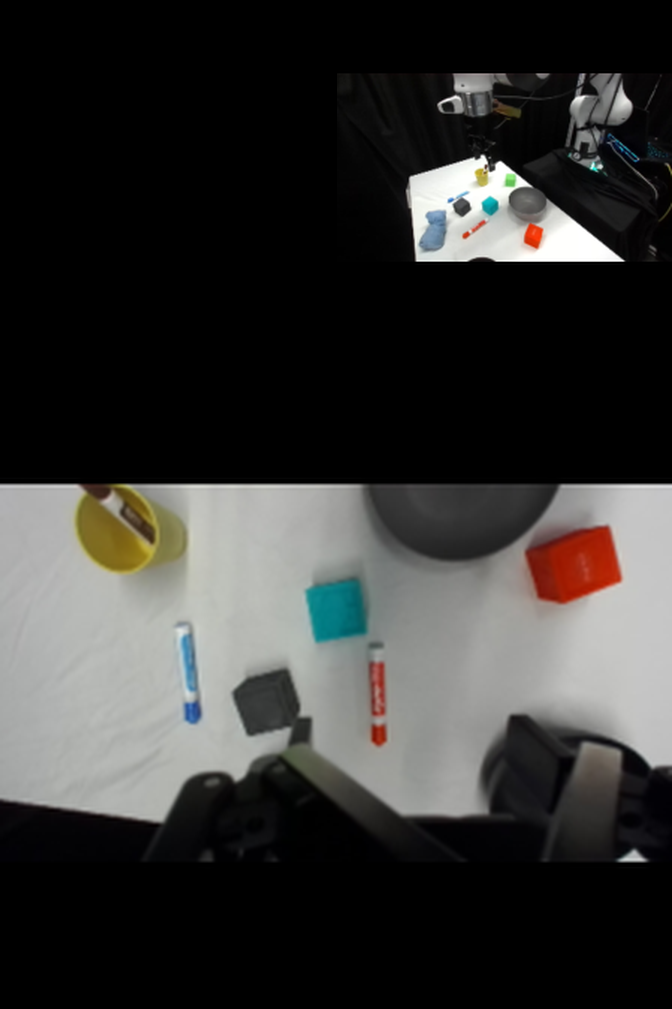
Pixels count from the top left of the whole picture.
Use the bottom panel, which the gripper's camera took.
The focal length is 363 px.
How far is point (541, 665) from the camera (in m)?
0.423
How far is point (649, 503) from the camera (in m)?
0.372
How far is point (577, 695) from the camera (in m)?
0.430
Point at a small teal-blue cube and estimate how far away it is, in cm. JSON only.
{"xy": [337, 608], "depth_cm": 37.3}
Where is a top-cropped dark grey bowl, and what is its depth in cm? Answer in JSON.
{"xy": [457, 518], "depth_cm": 38.4}
